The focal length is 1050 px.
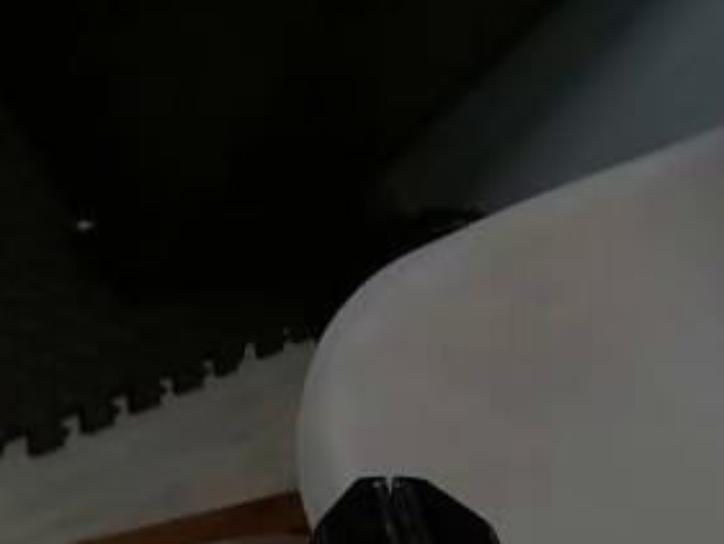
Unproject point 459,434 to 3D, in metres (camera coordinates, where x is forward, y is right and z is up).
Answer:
(0.595, 0.055, -0.094)

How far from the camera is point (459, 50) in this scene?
87.0 centimetres

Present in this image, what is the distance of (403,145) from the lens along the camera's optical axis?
1.031 metres

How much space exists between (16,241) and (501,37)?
17.86 inches

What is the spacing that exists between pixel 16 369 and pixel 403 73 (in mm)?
397

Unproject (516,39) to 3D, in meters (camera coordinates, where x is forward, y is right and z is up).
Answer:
(0.959, 0.136, 0.205)

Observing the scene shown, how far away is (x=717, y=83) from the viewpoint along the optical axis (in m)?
0.908

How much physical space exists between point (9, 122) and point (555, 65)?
0.503m

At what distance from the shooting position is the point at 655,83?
3.072 ft

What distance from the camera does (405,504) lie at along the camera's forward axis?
95 mm

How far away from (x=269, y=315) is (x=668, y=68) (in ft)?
1.413

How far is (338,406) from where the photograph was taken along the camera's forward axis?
55.9cm

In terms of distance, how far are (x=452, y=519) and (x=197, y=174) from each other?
75.4 cm

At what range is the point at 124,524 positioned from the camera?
33.39 inches

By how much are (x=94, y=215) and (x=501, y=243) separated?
41.4cm

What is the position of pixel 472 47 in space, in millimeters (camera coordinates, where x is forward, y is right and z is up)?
(895, 90, 185)

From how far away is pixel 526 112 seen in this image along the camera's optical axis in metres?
1.015

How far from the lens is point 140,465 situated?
2.903 feet
